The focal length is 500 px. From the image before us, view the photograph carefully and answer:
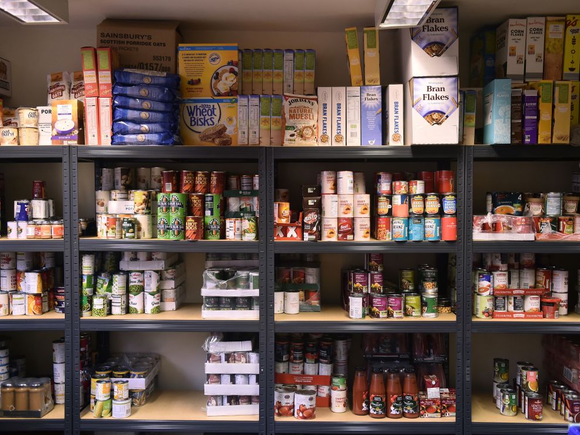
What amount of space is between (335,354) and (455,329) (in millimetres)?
754

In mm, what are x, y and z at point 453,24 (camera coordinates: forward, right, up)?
(2789, 912, 1081)

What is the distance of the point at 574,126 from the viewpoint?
2898 mm

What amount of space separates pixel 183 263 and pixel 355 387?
1.38m

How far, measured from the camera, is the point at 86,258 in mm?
2991

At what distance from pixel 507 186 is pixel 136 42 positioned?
260 centimetres

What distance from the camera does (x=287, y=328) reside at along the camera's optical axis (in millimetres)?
2922

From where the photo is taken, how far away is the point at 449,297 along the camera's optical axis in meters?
3.16

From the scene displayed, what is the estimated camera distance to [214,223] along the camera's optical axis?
2.94m

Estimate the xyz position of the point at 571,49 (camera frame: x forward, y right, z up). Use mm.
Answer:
(2972, 1676, 1003)

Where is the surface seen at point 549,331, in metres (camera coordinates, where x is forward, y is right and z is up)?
(2.89, 1.51, -0.66)

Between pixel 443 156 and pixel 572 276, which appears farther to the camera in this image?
pixel 572 276

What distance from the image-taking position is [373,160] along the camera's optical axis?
11.0ft

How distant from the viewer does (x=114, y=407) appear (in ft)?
9.68

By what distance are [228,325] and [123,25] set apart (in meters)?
1.93

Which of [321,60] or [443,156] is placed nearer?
[443,156]

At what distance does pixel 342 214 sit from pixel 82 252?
1.61 m

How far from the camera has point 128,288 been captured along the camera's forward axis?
3.07 metres

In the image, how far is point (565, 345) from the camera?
3.11m

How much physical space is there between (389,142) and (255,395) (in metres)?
1.70
